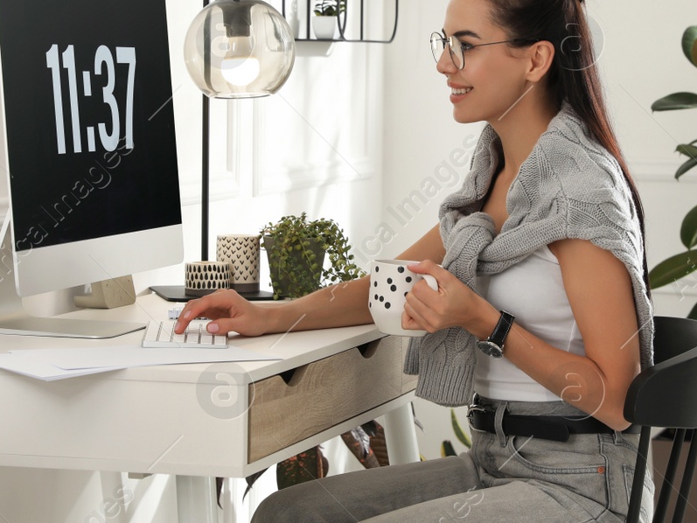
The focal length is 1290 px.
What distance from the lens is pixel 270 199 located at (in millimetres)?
2924

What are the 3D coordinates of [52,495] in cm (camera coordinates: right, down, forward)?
(-49, 39, 217)

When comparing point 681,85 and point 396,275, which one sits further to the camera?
point 681,85

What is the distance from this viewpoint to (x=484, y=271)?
1757mm

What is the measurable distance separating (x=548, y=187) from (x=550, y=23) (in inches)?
10.1

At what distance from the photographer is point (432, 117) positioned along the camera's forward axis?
3.70 m

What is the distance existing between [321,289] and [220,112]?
82cm

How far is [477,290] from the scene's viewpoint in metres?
1.77

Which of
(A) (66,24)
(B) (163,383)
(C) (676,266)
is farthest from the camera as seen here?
(C) (676,266)

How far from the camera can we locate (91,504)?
230 cm

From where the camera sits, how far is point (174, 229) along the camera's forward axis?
210 cm

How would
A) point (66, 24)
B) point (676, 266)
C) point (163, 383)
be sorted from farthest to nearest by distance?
point (676, 266) > point (66, 24) > point (163, 383)

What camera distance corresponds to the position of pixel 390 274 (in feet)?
5.45

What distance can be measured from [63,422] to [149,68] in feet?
2.27

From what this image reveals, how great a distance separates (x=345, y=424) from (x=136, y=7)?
724mm

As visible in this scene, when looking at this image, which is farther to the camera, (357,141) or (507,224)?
(357,141)

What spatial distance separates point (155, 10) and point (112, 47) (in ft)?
0.52

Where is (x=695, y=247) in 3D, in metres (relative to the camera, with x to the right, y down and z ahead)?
(0.94, -0.04, 3.46)

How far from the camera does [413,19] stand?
3667mm

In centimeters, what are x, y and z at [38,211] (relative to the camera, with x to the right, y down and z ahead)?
(-41, -7, 173)

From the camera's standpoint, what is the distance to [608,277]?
1.63 metres

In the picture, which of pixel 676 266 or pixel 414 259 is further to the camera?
pixel 676 266

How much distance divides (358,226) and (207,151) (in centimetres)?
134
